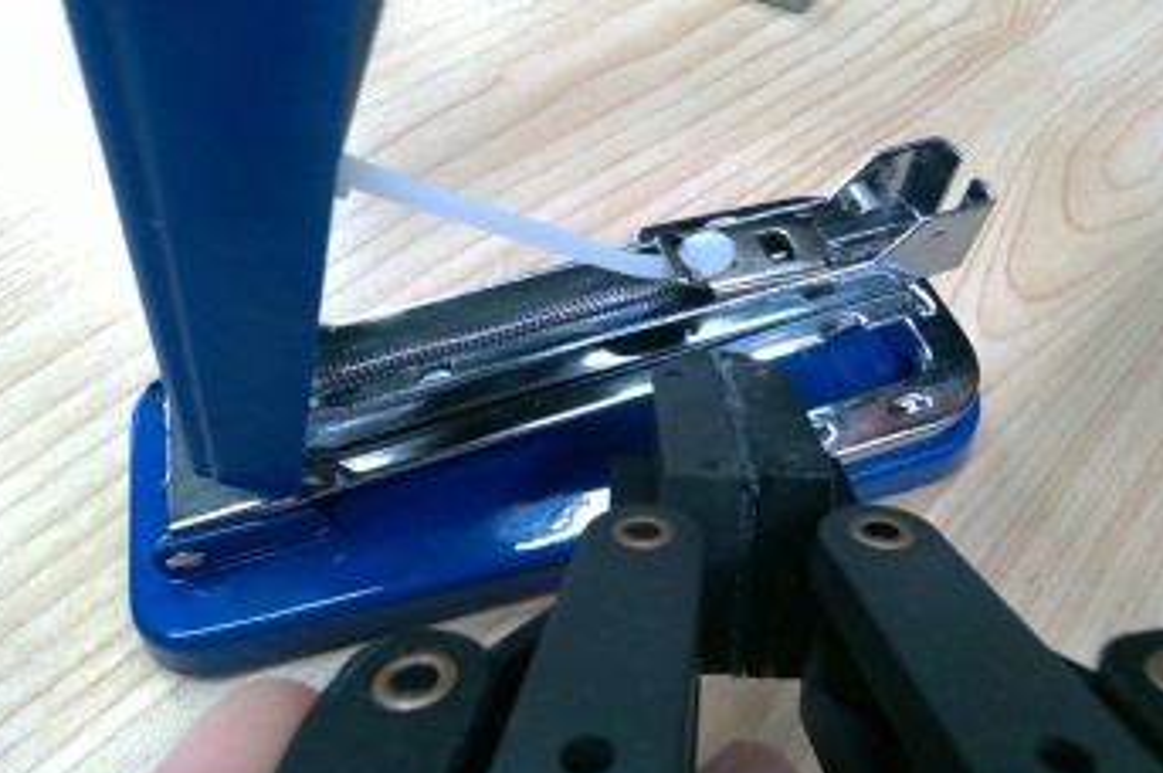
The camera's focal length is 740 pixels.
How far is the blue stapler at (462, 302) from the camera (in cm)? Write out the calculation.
Physical span ≈ 10.8 cm
Edge pixels: (155, 336), (967, 248)
Apparent span = √((967 − 155)² + (336 − 248)²) = 817 px
Distance from the camera = focal length × physical span / apparent span = 740 × 10.8 / 817 = 9.8 cm
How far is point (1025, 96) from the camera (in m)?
0.194
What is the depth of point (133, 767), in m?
0.095
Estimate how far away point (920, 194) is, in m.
0.112
